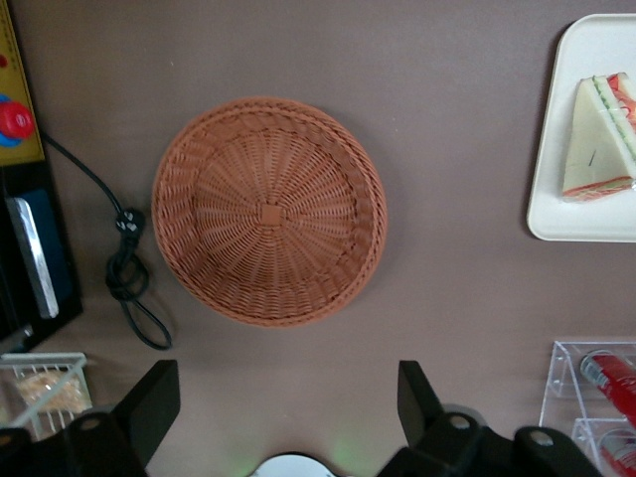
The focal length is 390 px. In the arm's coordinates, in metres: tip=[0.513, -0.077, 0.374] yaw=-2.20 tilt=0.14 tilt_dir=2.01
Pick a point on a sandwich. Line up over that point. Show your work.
Sandwich: at (601, 151)
Spot straight below the gripper: (328, 205)
Gap right in the image ≈ 0.308 m
Gap up in the image ≈ 0.072 m
Image right, in the arm's axes = (cos(yaw), sin(yaw)) = (cos(-2.20), sin(-2.20)) = (-0.589, -0.808)
Image up, in the arm's axes = (-sin(yaw), cos(yaw)) = (0.808, -0.589)
Move = gap right × image right + gap up × image up = 0.308 × (-0.589, -0.808) + 0.072 × (0.808, -0.589) = (-0.123, -0.291) m
Target = tip + move = (0.513, -0.077) + (-0.123, -0.291) = (0.390, -0.368) m
Length of the move = √((-0.123)² + (-0.291)²) = 0.316 m
Already lined up (within 0.02 m)? 0.316 ≥ 0.02, so no
